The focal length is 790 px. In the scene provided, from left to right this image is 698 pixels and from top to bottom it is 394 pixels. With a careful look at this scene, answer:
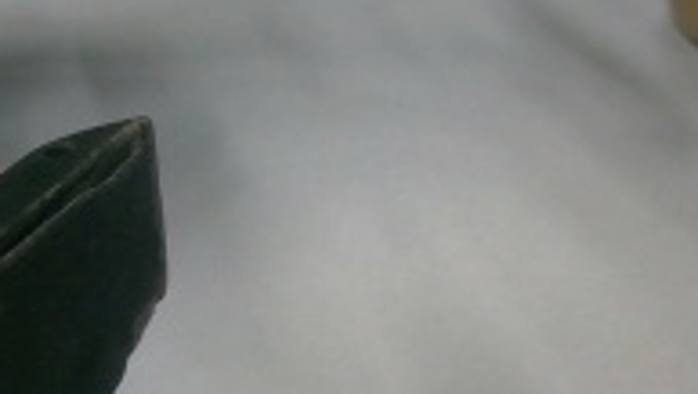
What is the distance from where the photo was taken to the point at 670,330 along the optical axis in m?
0.19

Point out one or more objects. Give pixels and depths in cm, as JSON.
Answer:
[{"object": "white table sheet", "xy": [414, 218], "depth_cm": 24.1}]

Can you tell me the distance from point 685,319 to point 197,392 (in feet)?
0.43

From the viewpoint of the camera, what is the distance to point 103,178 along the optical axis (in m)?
0.08

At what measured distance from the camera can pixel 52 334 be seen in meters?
0.07

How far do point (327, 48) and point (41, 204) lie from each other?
244mm

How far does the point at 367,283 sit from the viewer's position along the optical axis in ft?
0.76

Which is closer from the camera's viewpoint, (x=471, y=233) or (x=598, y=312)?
(x=598, y=312)

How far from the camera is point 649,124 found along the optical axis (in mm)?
235

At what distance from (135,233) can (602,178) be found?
6.83 inches

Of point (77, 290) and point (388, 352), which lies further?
point (388, 352)

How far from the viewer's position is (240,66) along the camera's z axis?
31.7cm

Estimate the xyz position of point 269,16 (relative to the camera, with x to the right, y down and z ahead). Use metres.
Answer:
(-0.033, -0.077, 0.336)

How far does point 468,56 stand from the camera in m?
0.28

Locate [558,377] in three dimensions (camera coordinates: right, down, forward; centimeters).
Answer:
(5.2, 4.4, 19.5)

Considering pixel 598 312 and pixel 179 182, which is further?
pixel 179 182

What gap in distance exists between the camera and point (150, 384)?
233 mm

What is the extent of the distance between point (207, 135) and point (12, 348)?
0.759 feet
